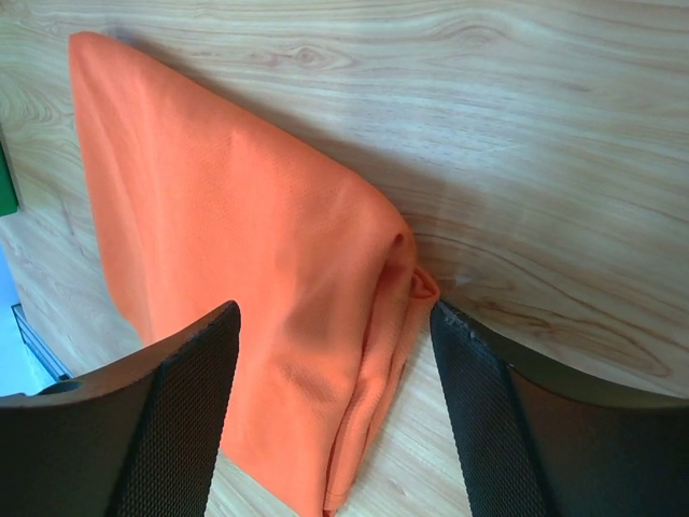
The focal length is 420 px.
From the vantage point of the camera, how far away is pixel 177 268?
8.73 inches

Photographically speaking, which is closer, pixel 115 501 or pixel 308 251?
pixel 115 501

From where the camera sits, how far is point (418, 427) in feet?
0.576

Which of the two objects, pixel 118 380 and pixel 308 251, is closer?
pixel 118 380

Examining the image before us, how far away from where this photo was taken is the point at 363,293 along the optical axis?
0.474 feet

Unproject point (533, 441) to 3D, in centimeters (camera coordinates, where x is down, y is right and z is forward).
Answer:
(3.3, 3.5, 7.4)

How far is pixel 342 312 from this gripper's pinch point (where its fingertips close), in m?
0.004

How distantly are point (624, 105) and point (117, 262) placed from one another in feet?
0.951

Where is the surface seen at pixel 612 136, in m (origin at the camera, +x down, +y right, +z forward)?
(-0.029, 0.067, 0.101)

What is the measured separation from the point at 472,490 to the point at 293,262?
97 millimetres

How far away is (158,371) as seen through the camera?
0.086 m

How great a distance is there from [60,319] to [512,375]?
603 mm

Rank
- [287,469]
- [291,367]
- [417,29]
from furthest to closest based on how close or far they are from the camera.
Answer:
[287,469]
[291,367]
[417,29]

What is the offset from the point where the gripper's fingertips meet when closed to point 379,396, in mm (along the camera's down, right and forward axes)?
(35, 17, 16)

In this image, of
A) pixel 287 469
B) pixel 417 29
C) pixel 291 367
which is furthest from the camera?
pixel 287 469

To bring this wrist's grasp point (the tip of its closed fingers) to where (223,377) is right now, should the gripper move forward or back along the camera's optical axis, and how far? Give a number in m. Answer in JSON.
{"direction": "back", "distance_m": 0.022}

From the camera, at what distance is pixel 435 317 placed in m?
0.148

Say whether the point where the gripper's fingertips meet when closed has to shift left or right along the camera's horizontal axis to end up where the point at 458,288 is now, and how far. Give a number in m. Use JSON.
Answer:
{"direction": "right", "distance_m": 0.041}

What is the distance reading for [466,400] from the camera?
0.371ft

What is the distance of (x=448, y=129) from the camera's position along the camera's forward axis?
127 mm

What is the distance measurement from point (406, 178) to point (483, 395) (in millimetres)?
74

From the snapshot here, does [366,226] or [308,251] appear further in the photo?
[308,251]

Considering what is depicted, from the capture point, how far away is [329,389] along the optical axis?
165 mm

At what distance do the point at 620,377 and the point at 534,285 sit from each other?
0.034 metres

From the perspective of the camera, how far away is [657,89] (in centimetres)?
9.3

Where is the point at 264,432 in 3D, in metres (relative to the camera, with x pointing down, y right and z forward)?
(0.088, -0.038, 0.208)

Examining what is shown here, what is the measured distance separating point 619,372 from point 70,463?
0.131 meters
